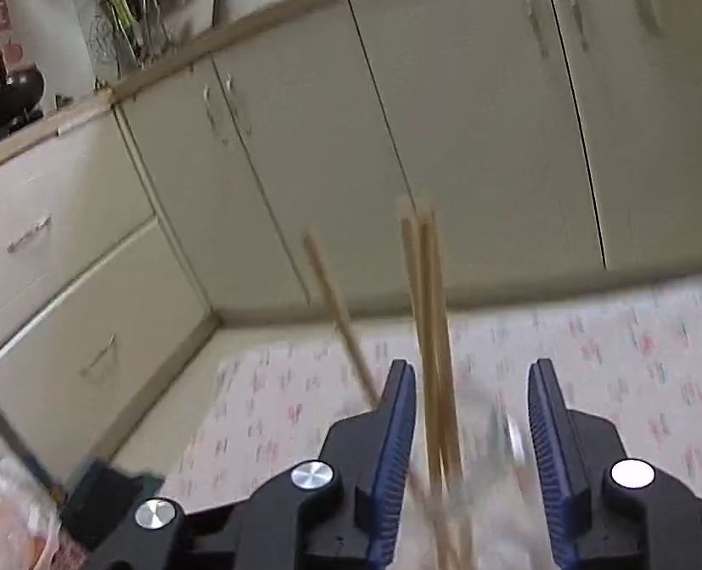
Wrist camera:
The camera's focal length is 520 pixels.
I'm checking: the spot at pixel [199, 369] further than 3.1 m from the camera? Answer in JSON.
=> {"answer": false}
